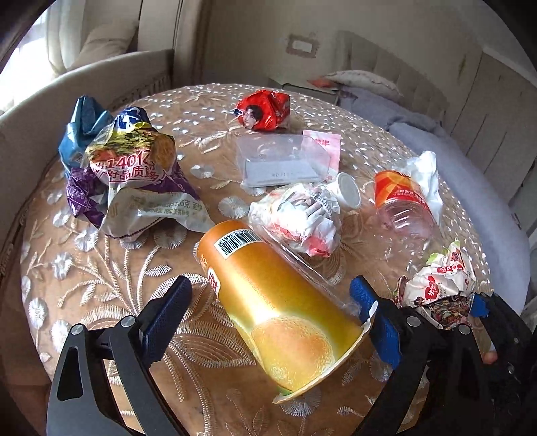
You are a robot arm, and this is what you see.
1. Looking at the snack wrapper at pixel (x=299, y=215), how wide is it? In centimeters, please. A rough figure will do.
Roughly 5 centimeters.
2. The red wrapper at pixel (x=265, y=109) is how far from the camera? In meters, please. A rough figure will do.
Roughly 0.24 meters.
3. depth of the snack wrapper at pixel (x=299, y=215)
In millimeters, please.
Roughly 104 millimeters.
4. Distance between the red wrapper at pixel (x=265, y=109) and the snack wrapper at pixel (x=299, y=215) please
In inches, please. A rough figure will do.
Roughly 8 inches.
